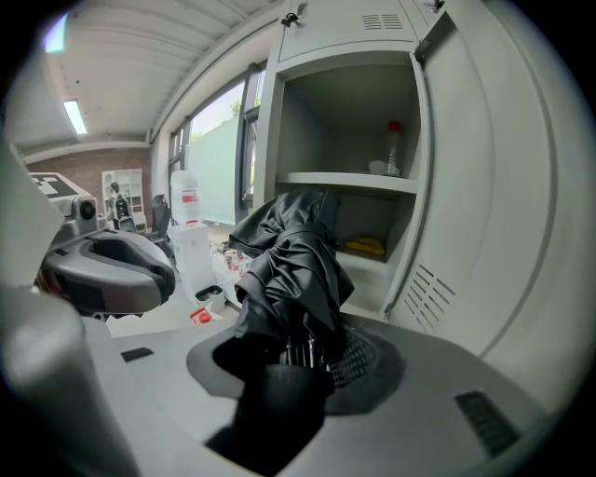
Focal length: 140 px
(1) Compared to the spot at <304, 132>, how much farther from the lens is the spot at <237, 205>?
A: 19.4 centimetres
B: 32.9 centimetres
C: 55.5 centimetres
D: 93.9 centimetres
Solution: D
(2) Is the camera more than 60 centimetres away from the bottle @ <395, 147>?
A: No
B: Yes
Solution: A
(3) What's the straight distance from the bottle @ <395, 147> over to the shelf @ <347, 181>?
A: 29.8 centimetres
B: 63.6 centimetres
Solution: A
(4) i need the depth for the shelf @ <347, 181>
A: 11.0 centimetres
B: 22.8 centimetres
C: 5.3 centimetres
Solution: B
